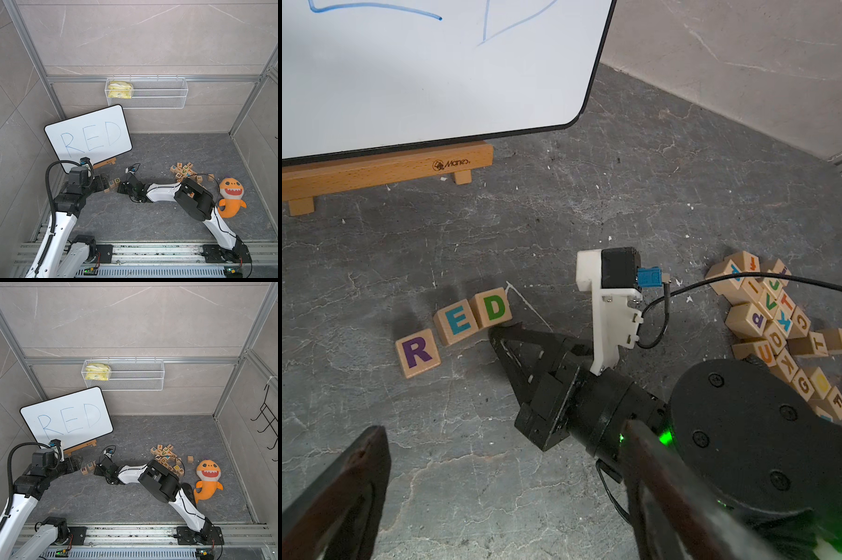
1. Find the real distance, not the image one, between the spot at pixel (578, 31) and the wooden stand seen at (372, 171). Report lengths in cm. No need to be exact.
22 centimetres
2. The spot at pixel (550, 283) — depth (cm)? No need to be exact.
35 centimetres
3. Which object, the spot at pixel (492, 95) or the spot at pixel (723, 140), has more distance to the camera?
the spot at pixel (723, 140)
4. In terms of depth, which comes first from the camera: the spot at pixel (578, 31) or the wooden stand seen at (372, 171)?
the wooden stand seen at (372, 171)
